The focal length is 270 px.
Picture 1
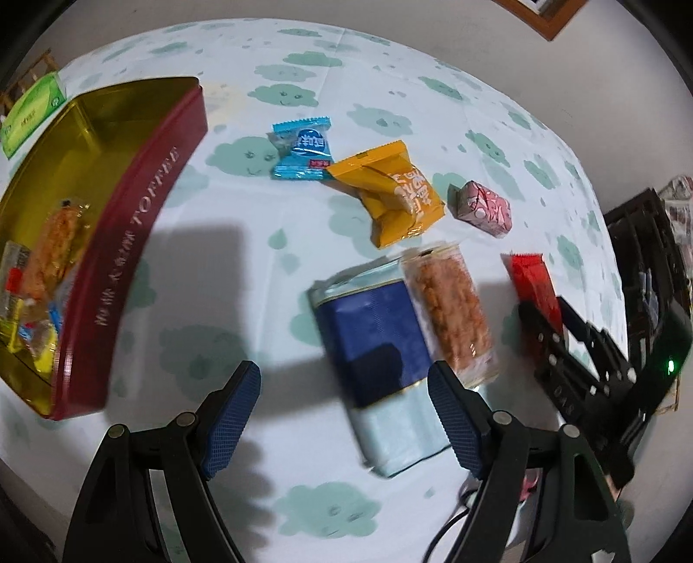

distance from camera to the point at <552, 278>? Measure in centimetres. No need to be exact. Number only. 22
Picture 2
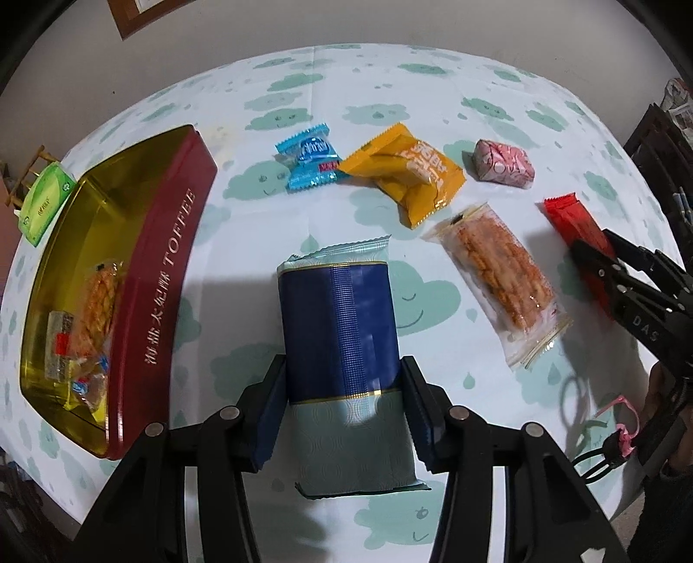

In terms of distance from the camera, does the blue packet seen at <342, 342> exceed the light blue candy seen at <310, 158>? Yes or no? no
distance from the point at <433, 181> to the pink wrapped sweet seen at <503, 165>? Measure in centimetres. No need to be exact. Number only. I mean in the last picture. 7
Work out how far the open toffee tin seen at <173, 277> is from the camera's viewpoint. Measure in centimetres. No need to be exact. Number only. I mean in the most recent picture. 15
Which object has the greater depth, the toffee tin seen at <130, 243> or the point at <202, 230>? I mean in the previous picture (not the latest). point at <202, 230>
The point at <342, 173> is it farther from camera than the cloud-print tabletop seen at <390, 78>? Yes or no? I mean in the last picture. no
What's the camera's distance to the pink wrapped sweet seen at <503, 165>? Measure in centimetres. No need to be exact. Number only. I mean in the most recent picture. 16
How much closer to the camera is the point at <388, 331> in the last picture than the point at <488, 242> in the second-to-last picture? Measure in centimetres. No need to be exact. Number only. 9
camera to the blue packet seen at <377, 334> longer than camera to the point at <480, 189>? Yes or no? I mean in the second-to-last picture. no
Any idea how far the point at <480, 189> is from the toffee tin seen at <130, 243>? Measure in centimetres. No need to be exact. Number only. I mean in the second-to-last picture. 25
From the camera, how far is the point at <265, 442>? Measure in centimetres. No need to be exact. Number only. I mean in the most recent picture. 7
